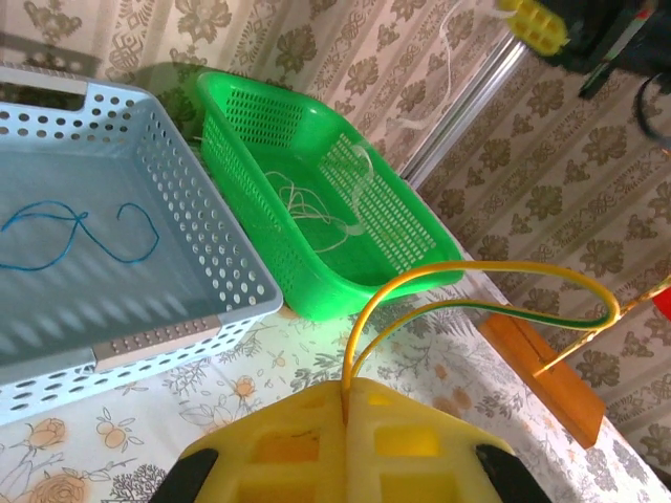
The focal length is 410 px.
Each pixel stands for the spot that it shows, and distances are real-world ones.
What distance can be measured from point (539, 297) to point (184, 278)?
664mm

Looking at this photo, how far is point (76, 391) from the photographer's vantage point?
0.857 ft

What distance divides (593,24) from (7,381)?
1.306 ft

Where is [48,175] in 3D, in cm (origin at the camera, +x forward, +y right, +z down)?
(38.9, -27.9, -7.4)

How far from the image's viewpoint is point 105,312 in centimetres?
32.7

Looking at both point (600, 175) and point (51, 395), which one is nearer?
point (51, 395)

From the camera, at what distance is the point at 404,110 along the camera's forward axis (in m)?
0.796

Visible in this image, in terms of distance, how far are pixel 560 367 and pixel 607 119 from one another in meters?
0.426

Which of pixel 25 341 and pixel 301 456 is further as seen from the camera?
pixel 25 341

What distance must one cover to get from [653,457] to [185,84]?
914 mm

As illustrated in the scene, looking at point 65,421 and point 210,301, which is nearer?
point 65,421

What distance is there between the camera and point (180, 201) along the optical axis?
1.339 feet

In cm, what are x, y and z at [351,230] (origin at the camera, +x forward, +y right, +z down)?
(61.0, 1.9, -3.3)

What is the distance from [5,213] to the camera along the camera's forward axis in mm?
339

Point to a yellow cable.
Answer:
(493, 265)

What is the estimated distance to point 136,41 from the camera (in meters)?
0.465

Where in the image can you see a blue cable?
(73, 224)

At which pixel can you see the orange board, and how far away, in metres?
[566, 402], 0.579 metres

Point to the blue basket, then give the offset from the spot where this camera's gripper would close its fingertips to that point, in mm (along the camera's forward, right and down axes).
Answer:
(211, 241), offset (287, -121, -44)

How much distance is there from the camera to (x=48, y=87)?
369 mm

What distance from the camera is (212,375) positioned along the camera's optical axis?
0.341m
